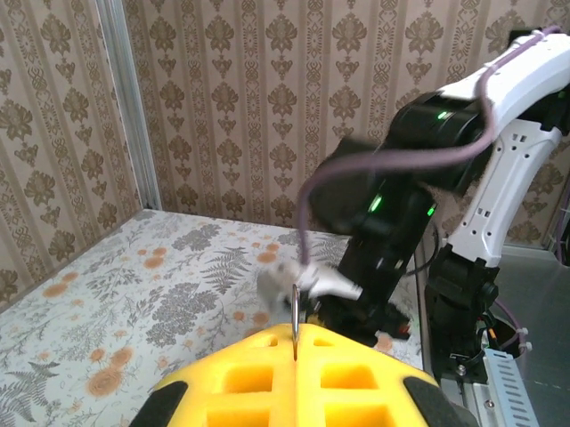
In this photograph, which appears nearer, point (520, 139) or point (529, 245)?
point (520, 139)

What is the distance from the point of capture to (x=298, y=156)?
2.729 feet

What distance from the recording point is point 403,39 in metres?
0.66

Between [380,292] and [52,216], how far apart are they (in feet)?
2.34

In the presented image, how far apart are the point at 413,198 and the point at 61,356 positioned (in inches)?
21.79

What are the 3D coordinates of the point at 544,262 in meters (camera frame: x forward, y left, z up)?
(0.723, -0.540, -0.103)

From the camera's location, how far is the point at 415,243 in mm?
308

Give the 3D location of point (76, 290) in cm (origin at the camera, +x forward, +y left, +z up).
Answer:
(65.2, 40.2, -14.5)

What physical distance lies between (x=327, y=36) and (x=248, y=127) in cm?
26.9

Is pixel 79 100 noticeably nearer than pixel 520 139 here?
No

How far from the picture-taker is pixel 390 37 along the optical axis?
667mm

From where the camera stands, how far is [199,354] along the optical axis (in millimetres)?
523

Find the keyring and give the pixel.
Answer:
(294, 310)

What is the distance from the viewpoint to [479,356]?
501 millimetres

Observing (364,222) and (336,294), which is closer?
(364,222)

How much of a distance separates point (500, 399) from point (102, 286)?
680mm

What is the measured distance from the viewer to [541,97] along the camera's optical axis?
0.37 metres

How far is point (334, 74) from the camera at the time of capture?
0.72 meters
